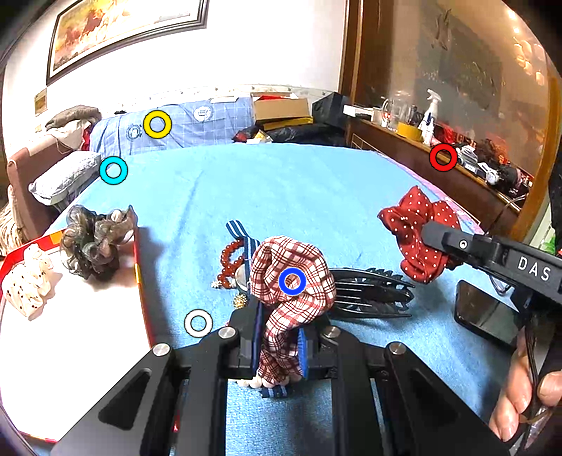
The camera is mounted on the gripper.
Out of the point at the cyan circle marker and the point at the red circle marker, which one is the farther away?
the point at the red circle marker
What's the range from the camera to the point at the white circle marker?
about 16.3 cm
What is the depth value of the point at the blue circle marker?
about 8.8 cm
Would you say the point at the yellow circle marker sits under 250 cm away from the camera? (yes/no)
yes
